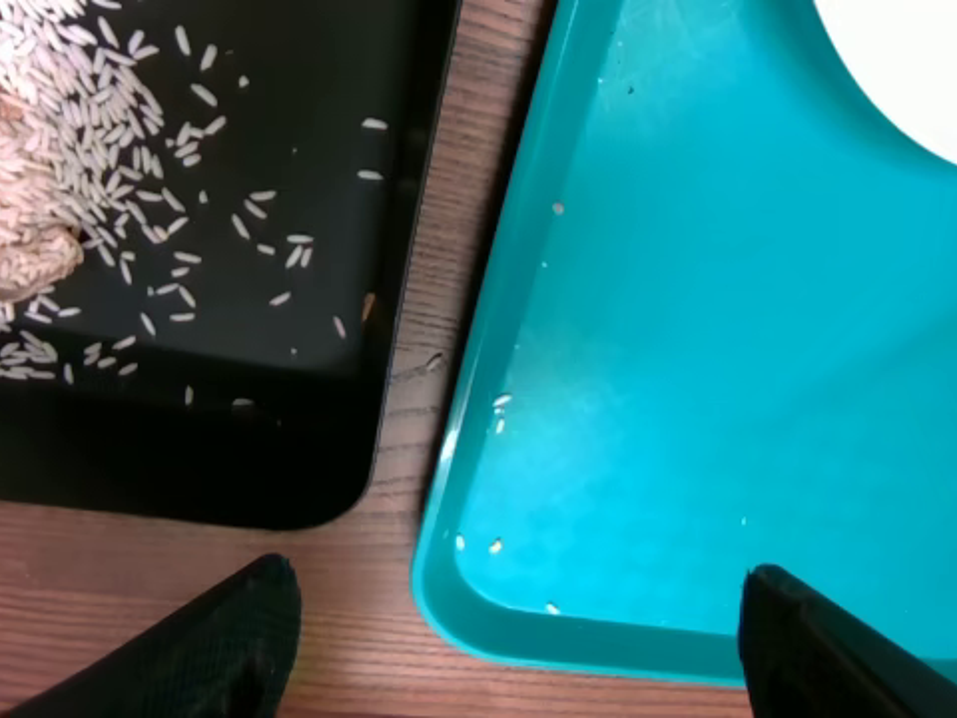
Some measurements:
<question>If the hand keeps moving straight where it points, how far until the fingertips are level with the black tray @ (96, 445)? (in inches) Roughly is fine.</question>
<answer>Around 3in forward.</answer>
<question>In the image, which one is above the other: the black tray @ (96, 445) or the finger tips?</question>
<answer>The black tray @ (96, 445) appears above the finger tips in the image.</answer>
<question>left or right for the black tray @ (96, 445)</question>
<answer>Confirmed: left.</answer>
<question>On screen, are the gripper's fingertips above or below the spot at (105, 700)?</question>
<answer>The gripper's fingertips appear above the spot at (105, 700) in the image.</answer>
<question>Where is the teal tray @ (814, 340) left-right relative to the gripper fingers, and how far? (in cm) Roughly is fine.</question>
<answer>Estimate: 10cm to the right.</answer>
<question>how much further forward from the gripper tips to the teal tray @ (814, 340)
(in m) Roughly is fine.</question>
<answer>0.12m forward.</answer>
